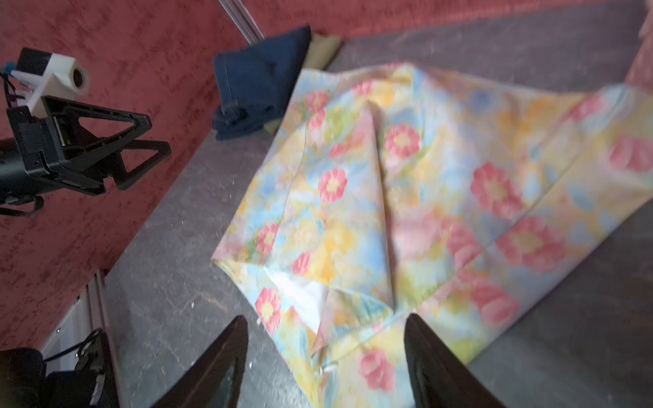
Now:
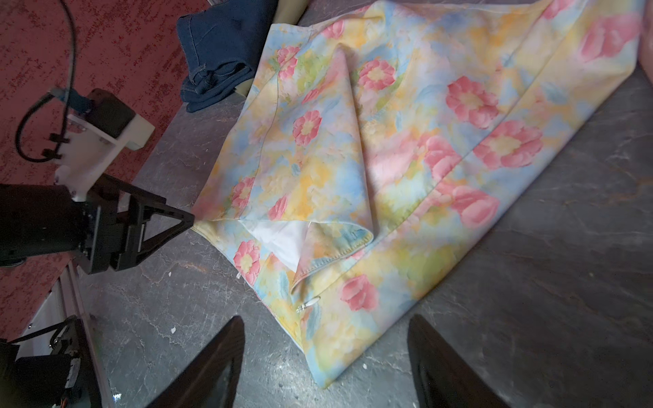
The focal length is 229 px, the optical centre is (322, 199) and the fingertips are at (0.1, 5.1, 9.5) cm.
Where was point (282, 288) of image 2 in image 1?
[301, 345]
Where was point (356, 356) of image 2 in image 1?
out of view
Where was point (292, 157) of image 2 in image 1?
[317, 212]
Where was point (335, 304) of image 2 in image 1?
[353, 376]
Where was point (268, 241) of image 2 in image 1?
[289, 294]
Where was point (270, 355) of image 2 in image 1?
out of view
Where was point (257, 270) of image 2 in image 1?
[277, 321]
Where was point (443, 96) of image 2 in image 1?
[468, 182]
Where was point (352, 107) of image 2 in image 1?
[378, 172]
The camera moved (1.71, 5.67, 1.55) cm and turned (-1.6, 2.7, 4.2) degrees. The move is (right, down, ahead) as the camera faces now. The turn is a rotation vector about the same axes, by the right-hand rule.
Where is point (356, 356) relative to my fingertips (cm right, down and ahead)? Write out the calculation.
Same point in image 1: out of view, so can't triangulate
Depth ≈ 17.6 cm
Right of the camera ≈ 2.6 cm
Down from the camera ≈ 11.3 cm
From the fingertips = (right, down, depth) - fingertips = (2.6, 11.3, 17.6) - (0.1, 5.1, 9.5) = (2.5, 6.2, 8.1) cm
Between the fingers? no
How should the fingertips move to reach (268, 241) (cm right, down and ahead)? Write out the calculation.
Same point in image 1: (289, 294)
Lens distortion: small, but non-square pixels can throw off triangulation
Depth ≈ 25.3 cm
Right of the camera ≈ -6.0 cm
Down from the camera ≈ 4.3 cm
From the fingertips = (right, down, depth) - fingertips = (-6.0, 4.3, 25.3) - (0.1, 5.1, 9.5) = (-6.1, -0.8, 15.8) cm
Between the fingers? no
